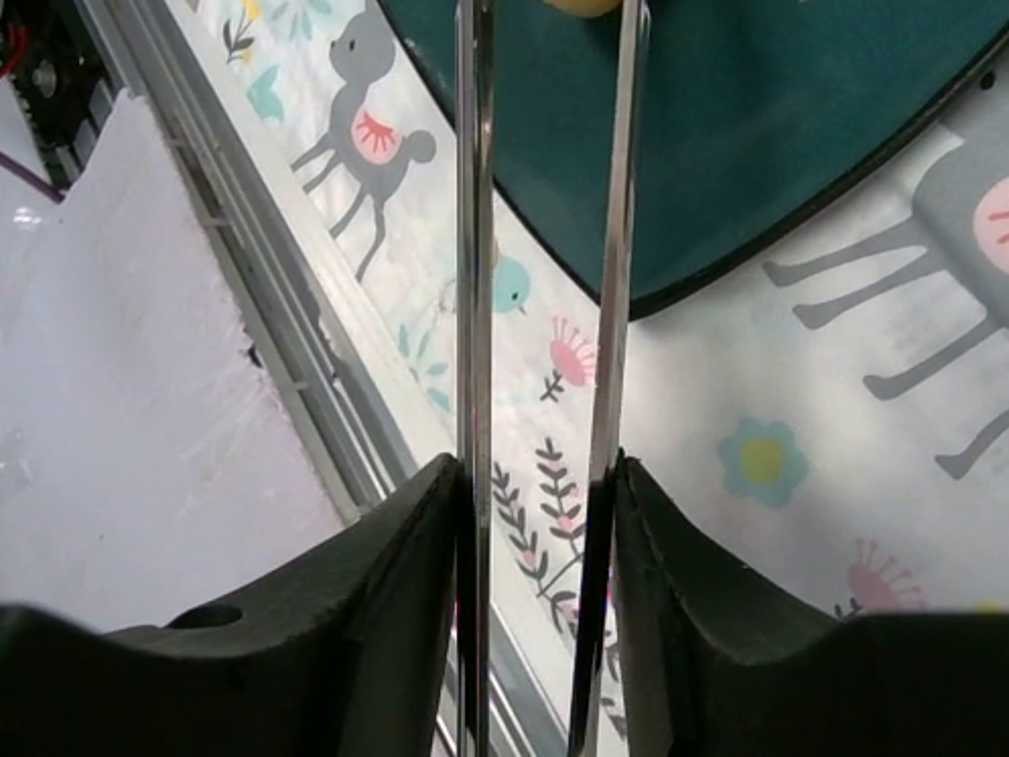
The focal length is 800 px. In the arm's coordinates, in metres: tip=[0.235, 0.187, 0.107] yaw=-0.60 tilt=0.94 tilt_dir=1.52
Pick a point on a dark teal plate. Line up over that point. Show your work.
Dark teal plate: at (825, 17)
Going straight down, the gripper lands at: (743, 408)
Error right in the image ~ 0.025 m
Error up in the image ~ 0.097 m
Image right, in the arm's axes = (cos(yaw), sin(yaw)) = (cos(-0.60), sin(-0.60)) = (0.825, -0.565)
Image up, in the arm's axes = (-sin(yaw), cos(yaw)) = (0.565, 0.825)
Move = error right * image right + error up * image up = 0.025 * (0.825, -0.565) + 0.097 * (0.565, 0.825) = (0.075, 0.066) m
New position = tip + move = (0.235, 0.187) + (0.075, 0.066) = (0.310, 0.253) m
Length of the move = sqrt(0.075**2 + 0.066**2) = 0.100 m
Lined up to begin with (within 0.02 m)? 0.100 >= 0.02, so no
